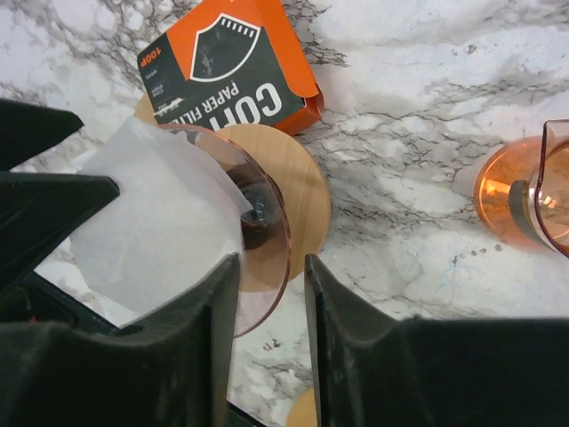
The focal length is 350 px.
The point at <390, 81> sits 30.9 cm from the camera.
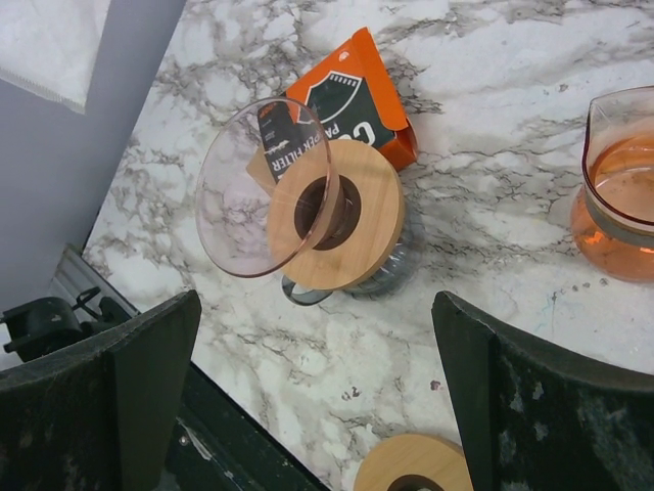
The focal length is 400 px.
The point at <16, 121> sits 62.8 cm from the camera.
